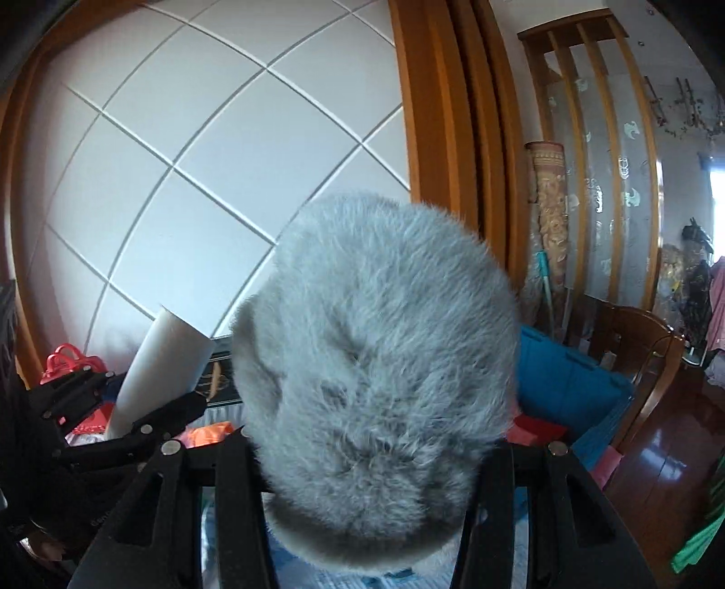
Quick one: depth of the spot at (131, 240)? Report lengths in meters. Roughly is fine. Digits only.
0.62
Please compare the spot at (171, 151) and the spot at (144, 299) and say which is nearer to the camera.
spot at (171, 151)
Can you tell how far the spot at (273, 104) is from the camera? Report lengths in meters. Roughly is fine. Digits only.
0.65
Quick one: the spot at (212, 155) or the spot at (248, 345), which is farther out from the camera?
spot at (212, 155)
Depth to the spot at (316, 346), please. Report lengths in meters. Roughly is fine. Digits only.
0.07
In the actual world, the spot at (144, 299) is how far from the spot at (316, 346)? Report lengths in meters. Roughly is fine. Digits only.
0.92
